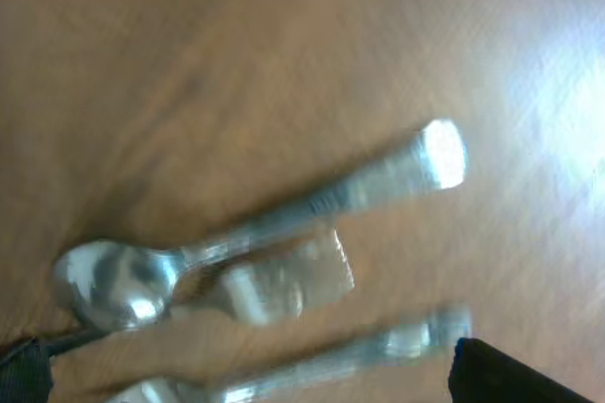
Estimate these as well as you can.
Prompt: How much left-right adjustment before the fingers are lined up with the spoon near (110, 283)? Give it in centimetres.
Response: Left by 6.2 centimetres.

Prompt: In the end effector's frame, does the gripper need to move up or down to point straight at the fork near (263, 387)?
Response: Down.

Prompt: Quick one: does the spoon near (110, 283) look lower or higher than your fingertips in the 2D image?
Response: Higher.

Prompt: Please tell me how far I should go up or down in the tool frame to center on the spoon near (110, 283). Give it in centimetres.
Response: Down by 4.6 centimetres.

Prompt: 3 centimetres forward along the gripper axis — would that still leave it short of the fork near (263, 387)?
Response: Yep.

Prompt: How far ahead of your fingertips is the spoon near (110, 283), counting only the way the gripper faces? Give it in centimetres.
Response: 9.3 centimetres.

